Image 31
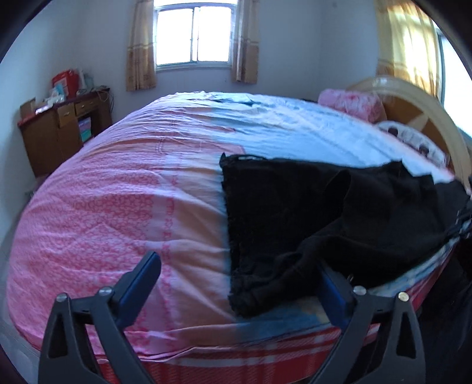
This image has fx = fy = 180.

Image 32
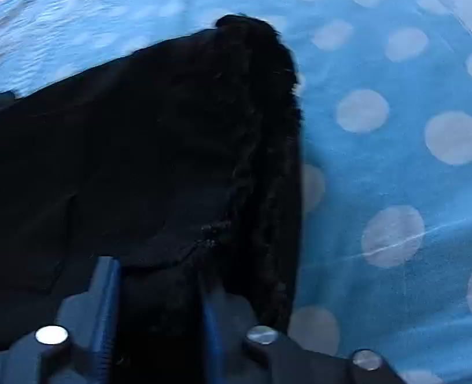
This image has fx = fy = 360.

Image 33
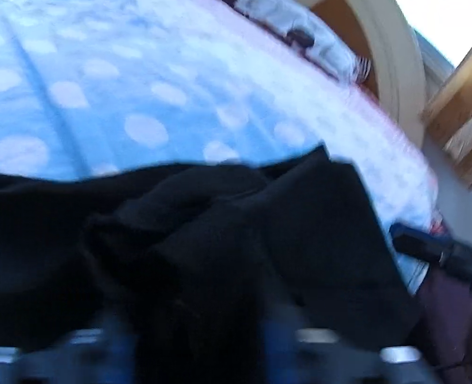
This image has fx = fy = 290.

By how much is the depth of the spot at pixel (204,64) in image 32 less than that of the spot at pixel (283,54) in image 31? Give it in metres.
1.537 m
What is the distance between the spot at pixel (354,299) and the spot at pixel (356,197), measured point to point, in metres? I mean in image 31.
0.099 m
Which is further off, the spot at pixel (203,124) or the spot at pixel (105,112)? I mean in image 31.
the spot at pixel (105,112)
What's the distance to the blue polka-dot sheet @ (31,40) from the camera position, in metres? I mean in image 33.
0.177 m
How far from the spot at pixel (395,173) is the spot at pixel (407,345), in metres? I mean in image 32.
0.079 m
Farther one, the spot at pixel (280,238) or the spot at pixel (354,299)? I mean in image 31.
the spot at pixel (280,238)
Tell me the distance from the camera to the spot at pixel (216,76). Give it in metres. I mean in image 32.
0.160 m
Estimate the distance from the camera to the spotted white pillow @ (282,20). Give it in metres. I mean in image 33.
0.734 m
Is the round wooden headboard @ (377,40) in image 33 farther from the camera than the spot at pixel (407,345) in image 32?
yes
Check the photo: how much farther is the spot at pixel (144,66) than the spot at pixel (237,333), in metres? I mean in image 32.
0.091 m
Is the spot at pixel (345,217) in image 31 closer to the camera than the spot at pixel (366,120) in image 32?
yes
